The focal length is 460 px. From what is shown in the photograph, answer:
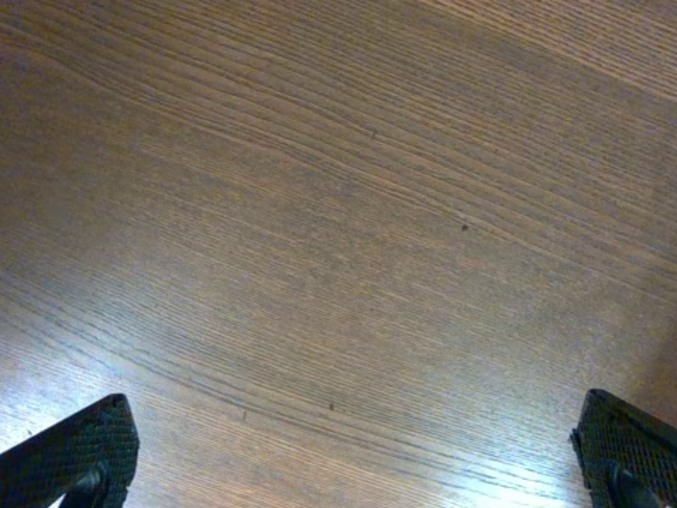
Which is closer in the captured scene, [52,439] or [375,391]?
[52,439]

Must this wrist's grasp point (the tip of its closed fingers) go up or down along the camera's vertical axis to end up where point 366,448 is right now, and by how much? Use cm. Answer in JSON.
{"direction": "down", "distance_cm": 9.4}

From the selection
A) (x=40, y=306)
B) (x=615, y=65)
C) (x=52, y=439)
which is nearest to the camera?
(x=52, y=439)

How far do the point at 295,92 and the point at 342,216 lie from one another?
7.5 centimetres

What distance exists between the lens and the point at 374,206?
26.9 cm

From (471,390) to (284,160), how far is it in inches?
7.22

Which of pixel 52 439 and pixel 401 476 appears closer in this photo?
pixel 52 439

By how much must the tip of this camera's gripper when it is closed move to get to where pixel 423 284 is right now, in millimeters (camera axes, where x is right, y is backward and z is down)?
(48, -180, -16)

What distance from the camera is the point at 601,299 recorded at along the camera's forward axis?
26.7 centimetres

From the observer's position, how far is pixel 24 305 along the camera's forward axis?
11.95 inches

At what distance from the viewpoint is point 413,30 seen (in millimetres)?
248

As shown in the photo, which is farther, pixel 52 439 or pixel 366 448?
pixel 366 448

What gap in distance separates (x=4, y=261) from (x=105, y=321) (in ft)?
0.238

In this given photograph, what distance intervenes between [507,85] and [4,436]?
0.399 metres

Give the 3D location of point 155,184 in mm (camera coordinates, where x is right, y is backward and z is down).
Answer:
(-109, -279, -42)

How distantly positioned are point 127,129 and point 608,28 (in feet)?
0.904

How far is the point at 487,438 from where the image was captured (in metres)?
0.292

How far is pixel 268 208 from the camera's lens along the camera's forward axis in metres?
0.275

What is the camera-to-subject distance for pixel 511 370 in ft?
0.922

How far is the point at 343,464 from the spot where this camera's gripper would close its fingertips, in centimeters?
23.6

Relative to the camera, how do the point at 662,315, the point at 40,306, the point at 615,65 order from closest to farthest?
the point at 615,65 → the point at 662,315 → the point at 40,306

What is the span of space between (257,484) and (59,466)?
27.2 centimetres

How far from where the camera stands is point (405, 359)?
286 millimetres

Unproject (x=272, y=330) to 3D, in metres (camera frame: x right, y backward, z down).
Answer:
(-0.041, -0.291, 0.048)

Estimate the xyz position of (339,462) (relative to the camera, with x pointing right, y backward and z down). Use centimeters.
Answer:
(0.1, -30.5, 13.9)

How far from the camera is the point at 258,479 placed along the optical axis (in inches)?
12.36

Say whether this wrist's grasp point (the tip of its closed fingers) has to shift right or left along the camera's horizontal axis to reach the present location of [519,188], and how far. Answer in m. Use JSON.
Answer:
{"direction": "right", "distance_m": 0.101}
